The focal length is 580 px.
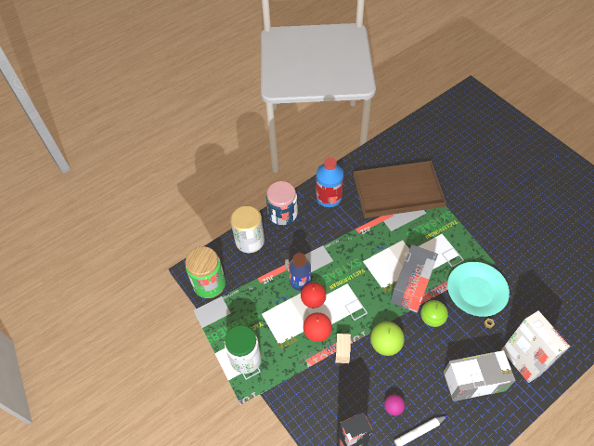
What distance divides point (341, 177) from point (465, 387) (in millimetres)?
572

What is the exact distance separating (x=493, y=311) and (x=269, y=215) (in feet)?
1.926

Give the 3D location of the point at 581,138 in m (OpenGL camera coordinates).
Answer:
(1.297, 0.383, -2.634)

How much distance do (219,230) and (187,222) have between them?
0.144 metres

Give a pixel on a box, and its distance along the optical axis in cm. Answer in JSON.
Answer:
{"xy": [478, 375], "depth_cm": 119.3}

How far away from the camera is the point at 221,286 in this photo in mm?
1371

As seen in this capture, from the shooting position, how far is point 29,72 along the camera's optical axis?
2.962 meters

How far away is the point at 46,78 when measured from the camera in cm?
293.7

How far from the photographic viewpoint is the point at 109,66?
297.3cm

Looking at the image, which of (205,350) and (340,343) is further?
(205,350)

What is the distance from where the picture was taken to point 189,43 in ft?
10.021

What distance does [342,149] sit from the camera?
2637 mm

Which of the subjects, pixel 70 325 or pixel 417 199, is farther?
pixel 70 325

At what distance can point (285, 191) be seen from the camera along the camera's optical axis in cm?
143.1

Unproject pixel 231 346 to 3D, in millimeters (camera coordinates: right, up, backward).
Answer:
(-135, -254, -1193)

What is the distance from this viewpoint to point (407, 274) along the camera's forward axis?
1.322m

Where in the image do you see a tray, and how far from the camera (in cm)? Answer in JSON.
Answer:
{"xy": [398, 190], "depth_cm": 154.0}

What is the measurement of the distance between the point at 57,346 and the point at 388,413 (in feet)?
4.731

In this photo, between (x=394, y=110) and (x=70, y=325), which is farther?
(x=394, y=110)
